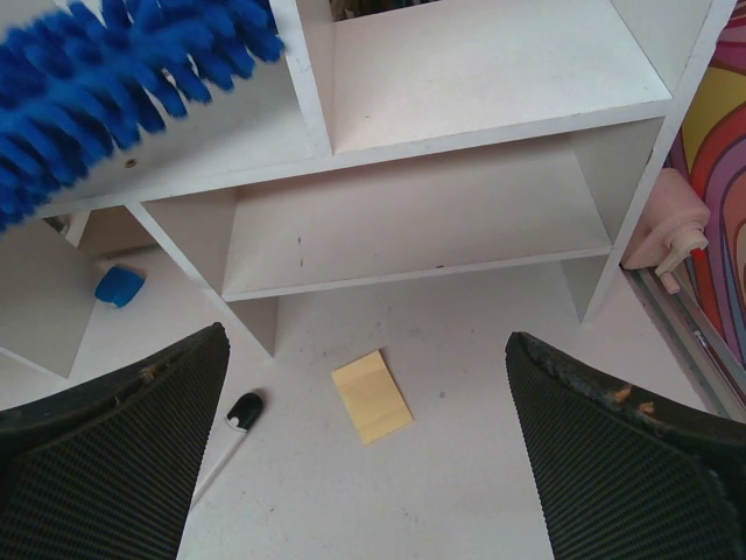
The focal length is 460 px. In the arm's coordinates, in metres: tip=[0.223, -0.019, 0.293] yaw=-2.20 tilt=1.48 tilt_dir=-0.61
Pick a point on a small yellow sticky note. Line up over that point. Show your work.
Small yellow sticky note: at (377, 407)
Where the gripper would land: (434, 500)
Error right in the picture ≈ -0.048 m
Error up in the picture ≈ 0.080 m
Picture right, in the arm's axes = (cos(yaw), sin(yaw)) = (cos(-2.20), sin(-2.20)) = (-0.589, -0.808)
Picture up, in the arm's axes = (-sin(yaw), cos(yaw)) = (0.808, -0.589)
Move = error right * picture right + error up * picture up = -0.048 * (-0.589, -0.808) + 0.080 * (0.808, -0.589) = (0.093, -0.008) m
New position = tip + move = (0.223, -0.019) + (0.093, -0.008) = (0.316, -0.027) m
Length of the move = sqrt(0.093^2 + (-0.008)^2) = 0.093 m
Lined up before moving (within 0.02 m)? 0.093 >= 0.02, so no
